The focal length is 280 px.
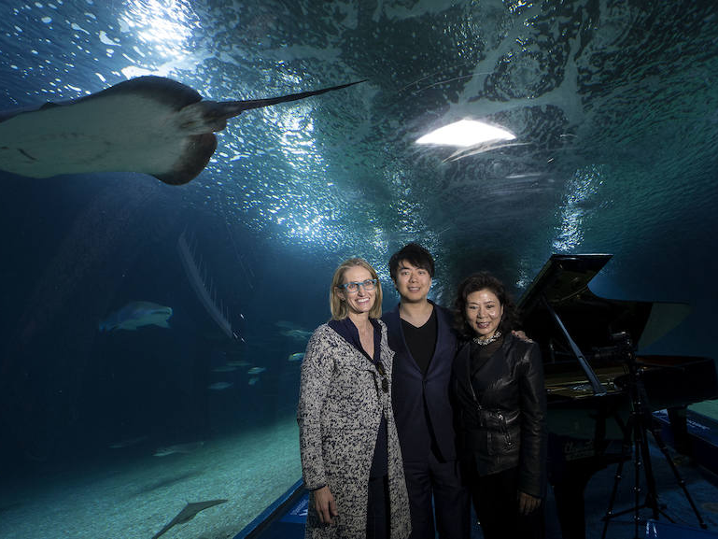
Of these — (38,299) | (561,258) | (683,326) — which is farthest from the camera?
(683,326)

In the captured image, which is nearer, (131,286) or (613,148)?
(613,148)

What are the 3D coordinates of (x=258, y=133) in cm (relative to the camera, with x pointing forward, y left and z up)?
(600, 218, 294)

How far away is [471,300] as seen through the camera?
193cm

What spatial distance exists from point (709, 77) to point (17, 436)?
19.3 m

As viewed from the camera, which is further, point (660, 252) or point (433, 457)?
point (660, 252)

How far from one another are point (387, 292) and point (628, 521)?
24961mm

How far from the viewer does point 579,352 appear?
10.3 ft

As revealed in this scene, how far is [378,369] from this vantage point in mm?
1576

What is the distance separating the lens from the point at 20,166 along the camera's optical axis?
10.5 feet

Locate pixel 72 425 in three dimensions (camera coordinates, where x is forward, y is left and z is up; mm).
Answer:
(11606, 12099, -6568)

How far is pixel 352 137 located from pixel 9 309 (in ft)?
48.0

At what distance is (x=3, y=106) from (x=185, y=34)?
5201mm

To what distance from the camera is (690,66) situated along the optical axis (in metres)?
4.52

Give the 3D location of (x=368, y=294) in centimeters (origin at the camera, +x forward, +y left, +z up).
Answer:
(167, -5, -15)

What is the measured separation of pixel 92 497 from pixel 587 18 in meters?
13.3

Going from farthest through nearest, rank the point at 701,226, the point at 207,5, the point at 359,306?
the point at 701,226 > the point at 207,5 > the point at 359,306

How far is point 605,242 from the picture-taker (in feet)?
42.9

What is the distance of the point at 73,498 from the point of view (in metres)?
6.89

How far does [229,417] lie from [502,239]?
638 inches

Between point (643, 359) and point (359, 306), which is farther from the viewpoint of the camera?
point (643, 359)

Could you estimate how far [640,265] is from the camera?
1809 centimetres

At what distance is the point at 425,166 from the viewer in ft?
22.1
